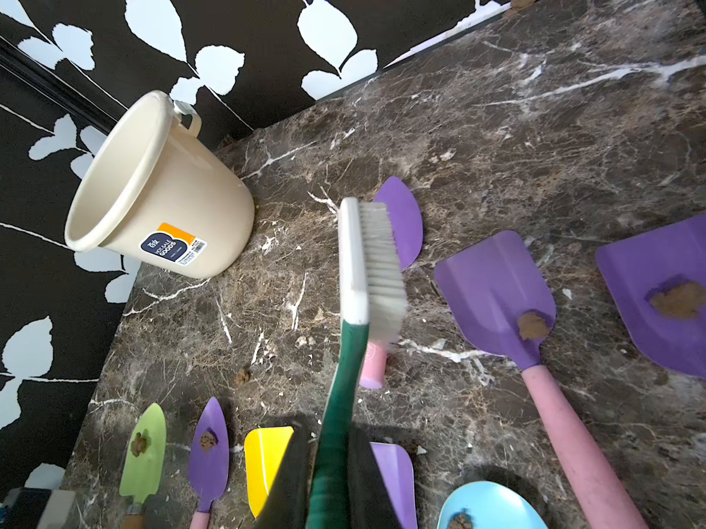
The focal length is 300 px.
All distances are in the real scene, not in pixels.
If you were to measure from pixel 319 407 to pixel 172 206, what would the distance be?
0.270m

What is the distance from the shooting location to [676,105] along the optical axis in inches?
10.24

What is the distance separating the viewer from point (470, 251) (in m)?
0.269

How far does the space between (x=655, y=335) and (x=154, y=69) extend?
73.3 centimetres

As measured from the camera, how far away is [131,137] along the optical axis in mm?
409

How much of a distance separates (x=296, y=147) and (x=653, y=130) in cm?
40.9

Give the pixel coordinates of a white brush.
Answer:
(373, 265)

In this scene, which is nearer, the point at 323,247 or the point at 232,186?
the point at 323,247

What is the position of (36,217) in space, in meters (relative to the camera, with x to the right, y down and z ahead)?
(-0.612, -0.086, 0.517)

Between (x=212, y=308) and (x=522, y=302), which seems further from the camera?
(x=212, y=308)

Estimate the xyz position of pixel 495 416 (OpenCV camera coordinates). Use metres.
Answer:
(0.107, 0.108, 0.236)

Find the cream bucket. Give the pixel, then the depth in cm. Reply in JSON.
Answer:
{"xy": [181, 201], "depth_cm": 33.7}

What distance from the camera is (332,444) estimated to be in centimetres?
8.4

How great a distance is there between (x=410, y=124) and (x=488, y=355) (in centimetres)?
27.1

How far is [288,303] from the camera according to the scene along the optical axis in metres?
0.374

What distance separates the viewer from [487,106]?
13.45 inches

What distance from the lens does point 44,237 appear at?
0.526 metres

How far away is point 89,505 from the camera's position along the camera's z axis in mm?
416

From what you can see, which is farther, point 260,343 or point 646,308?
point 260,343
